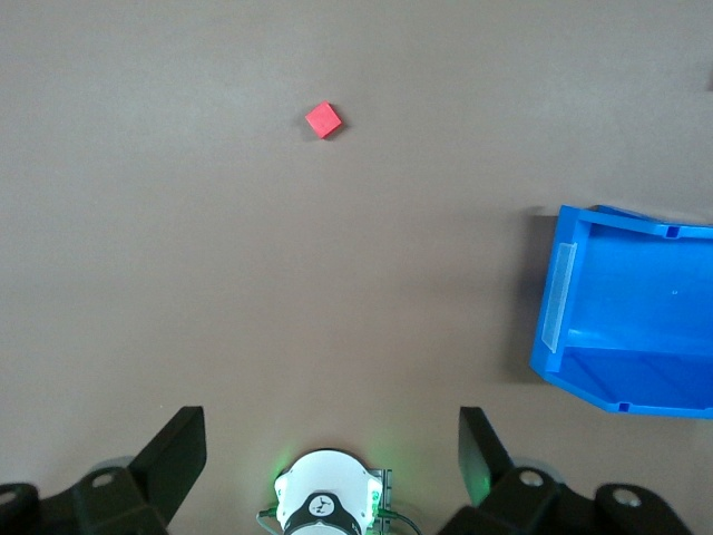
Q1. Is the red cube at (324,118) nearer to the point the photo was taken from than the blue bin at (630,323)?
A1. Yes

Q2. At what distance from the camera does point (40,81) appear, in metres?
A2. It's 0.59m away.

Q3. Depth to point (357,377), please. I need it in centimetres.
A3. Roughly 68cm from the viewpoint.

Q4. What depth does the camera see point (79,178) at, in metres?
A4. I'd say 0.62m.

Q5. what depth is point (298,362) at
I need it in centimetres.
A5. It's about 68cm away.

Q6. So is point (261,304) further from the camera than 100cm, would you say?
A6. No

